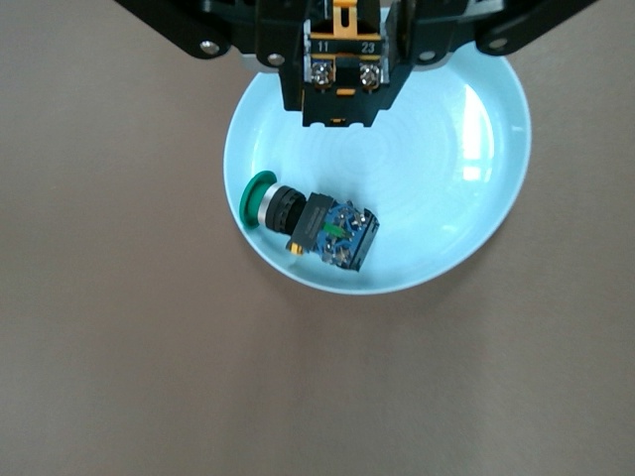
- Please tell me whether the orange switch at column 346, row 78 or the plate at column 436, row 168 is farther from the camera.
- The plate.
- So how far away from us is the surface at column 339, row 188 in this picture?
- Approx. 24.6 centimetres.
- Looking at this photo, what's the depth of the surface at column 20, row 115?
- Approx. 35.7 centimetres.
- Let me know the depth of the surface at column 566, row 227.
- Approx. 20.6 centimetres.
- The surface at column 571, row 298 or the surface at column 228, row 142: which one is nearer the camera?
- The surface at column 571, row 298.
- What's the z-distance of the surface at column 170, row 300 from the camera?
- Approx. 26.8 centimetres.
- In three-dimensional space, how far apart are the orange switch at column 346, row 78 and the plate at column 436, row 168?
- Approx. 12.9 centimetres.
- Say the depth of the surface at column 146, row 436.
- Approx. 25.1 centimetres.
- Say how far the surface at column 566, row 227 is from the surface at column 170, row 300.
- Approx. 25.0 centimetres.
